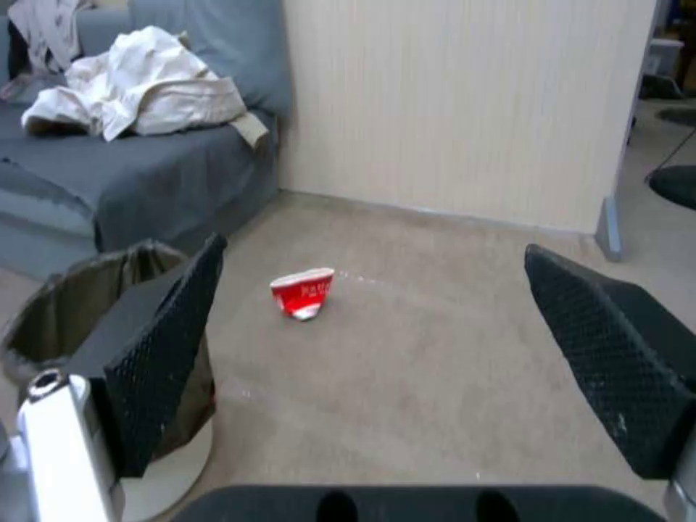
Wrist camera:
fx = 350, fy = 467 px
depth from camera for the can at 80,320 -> Approx. 56.4 cm
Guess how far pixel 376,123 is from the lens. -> Approx. 128.3 cm
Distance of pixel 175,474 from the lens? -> Approx. 53.5 cm
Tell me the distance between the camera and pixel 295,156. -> Approx. 143.7 cm
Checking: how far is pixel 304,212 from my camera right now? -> Approx. 135.1 cm
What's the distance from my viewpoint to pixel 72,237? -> Approx. 86.7 cm
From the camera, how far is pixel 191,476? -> Approx. 56.4 cm
